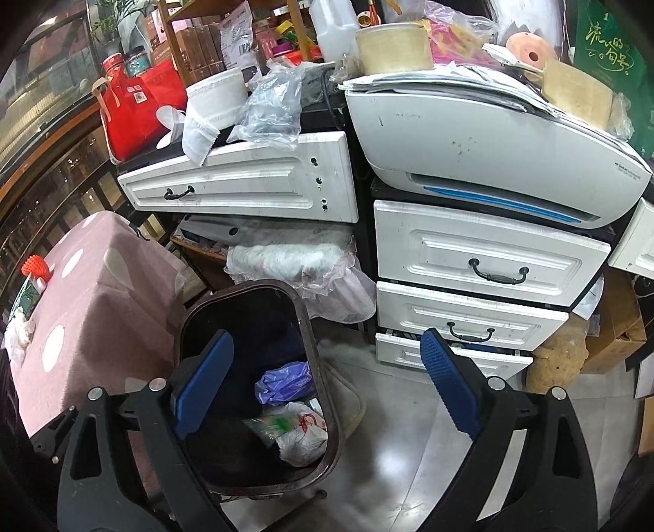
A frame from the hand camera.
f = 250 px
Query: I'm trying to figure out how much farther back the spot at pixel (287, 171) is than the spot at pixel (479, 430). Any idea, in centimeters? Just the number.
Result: 30.2
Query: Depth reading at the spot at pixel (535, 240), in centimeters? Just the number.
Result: 27.4
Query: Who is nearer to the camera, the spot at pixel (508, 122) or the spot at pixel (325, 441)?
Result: spot at pixel (508, 122)
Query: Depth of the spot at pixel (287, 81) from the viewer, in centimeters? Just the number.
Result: 24.3
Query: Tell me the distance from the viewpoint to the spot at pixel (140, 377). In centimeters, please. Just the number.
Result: 22.5
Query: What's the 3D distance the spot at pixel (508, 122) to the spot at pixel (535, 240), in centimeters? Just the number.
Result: 20.1
